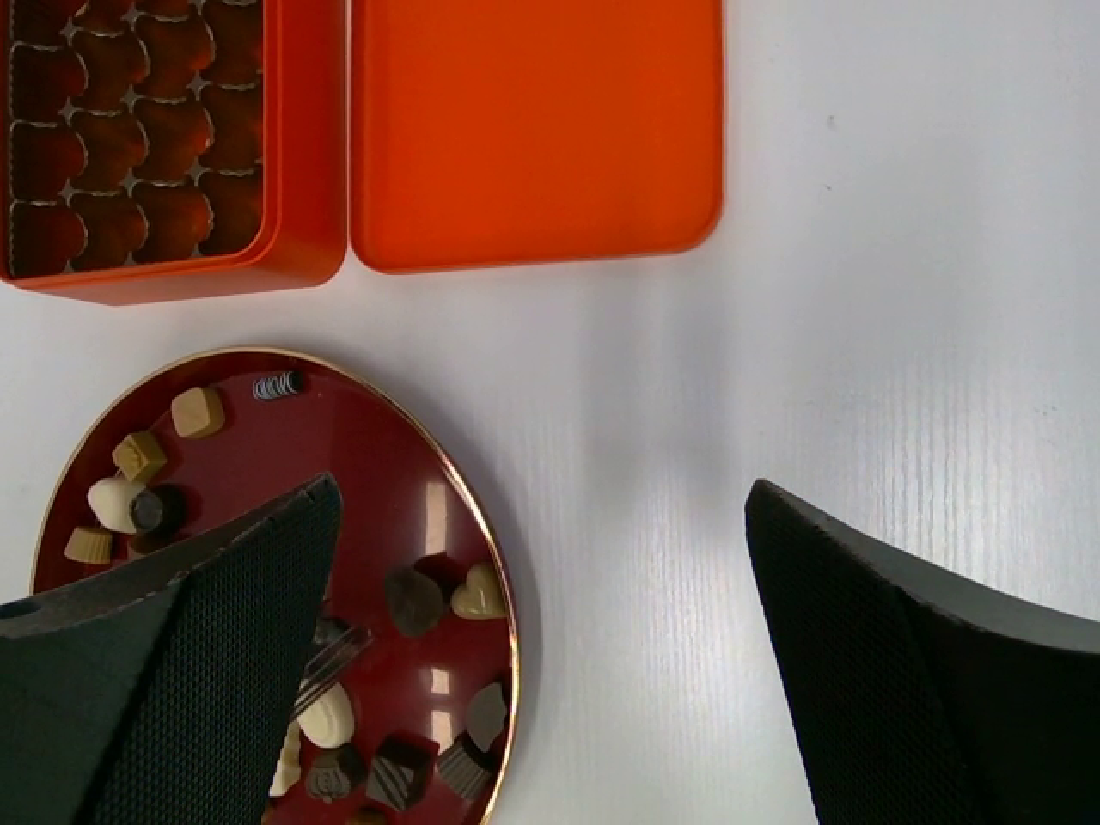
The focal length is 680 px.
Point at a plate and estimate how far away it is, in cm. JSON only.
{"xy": [415, 514], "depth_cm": 33.5}
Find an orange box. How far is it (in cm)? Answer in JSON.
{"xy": [528, 129], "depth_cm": 32.2}
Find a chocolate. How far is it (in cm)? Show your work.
Pixel: (399, 774)
Opposite edges: (372, 764), (426, 786)
Size in the image = sqrt((426 - 372)^2 + (786 - 764)^2) = 58 px
Real size ≈ 2.9 cm
Distance from the camera = focal length * real size / size in the image = 680 * 2.9 / 58 = 34.0 cm
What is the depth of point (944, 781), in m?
0.075
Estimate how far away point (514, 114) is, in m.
0.325
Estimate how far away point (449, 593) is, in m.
0.326
